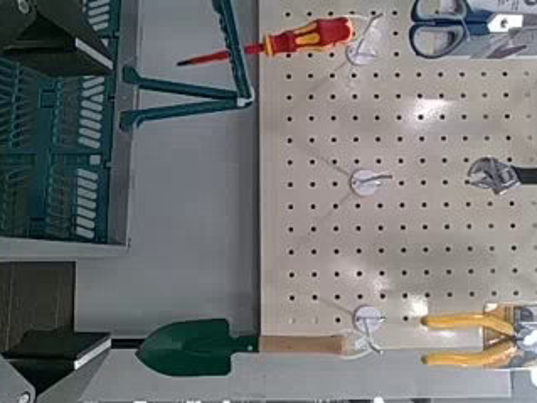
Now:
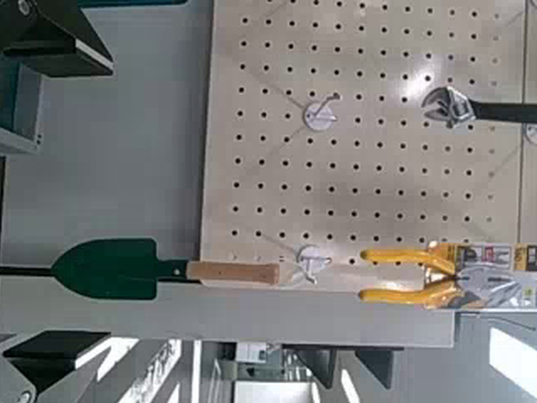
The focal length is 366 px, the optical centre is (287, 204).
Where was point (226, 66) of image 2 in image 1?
[274, 141]
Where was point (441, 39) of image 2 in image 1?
[475, 100]
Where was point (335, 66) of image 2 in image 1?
[376, 133]
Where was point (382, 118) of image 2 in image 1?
[425, 179]
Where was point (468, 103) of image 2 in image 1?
[512, 170]
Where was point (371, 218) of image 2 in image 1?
[421, 275]
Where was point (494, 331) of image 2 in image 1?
hidden
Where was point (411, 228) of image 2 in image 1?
[461, 283]
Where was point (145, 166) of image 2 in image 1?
[203, 236]
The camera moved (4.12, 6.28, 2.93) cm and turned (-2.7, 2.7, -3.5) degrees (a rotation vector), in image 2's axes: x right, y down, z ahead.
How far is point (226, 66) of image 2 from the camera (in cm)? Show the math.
Same point in image 1: (274, 141)
Lens distortion: small
Corrected for the turn = (274, 141) rotated by (2.7, -2.7, 3.5) degrees = (261, 122)
Shift in y = 122 - 66 = 56 px
Pixels from centre = 122 - 204 = -82 px
Depth = (focal length * move down - pixels from centre * move ahead) / shift = (366 * 6.28 - (-82) * 2.93) / 56 = (2298.48 - (-240.26)) / 56 = 2538.74 / 56 = 45.3 cm
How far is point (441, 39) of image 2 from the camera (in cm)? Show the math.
Same point in image 1: (475, 100)
Lens distortion: small
Corrected for the turn = (475, 100) rotated by (2.7, -2.7, 3.5) degrees = (462, 95)
Shift in y = 95 - 39 = 56 px
Pixels from centre = 95 - 204 = -109 px
Depth = (focal length * move down - pixels from centre * move ahead) / shift = (366 * 6.28 - (-109) * 2.93) / 56 = (2298.48 - (-319.37)) / 56 = 2617.85 / 56 = 46.7 cm
